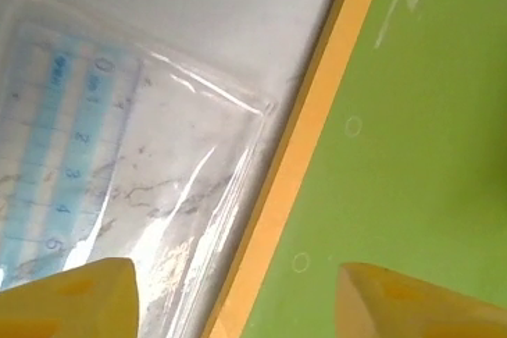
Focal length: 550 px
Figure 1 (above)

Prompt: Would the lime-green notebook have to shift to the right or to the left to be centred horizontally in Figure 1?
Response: left

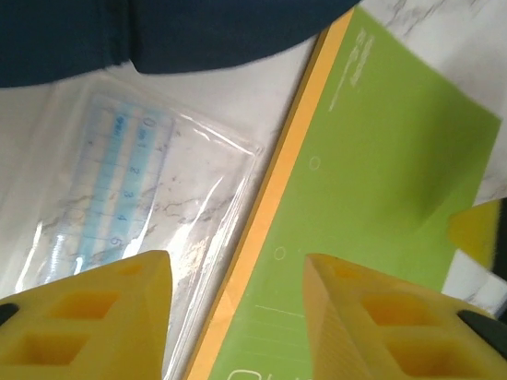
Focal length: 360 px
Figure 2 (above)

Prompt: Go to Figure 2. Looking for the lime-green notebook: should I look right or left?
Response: right

